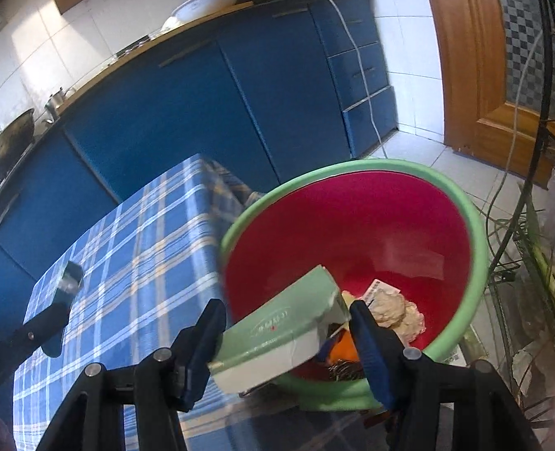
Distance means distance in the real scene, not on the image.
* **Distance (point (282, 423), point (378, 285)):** 12 inches
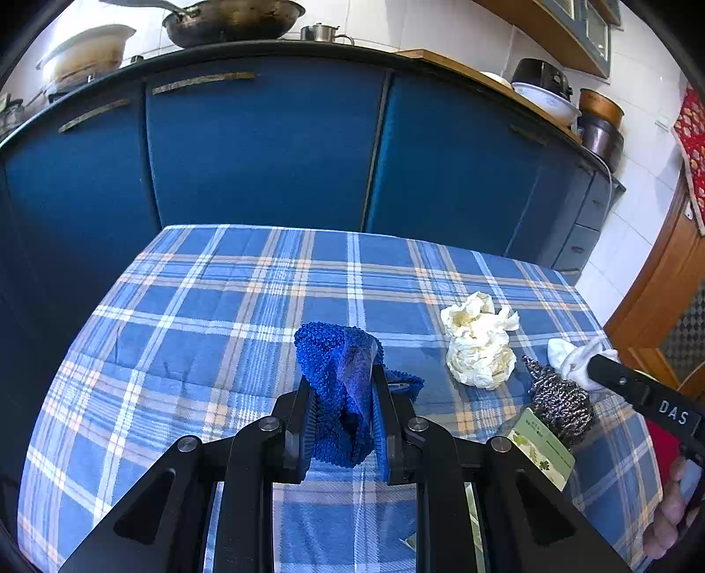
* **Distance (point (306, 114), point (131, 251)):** 15 inches
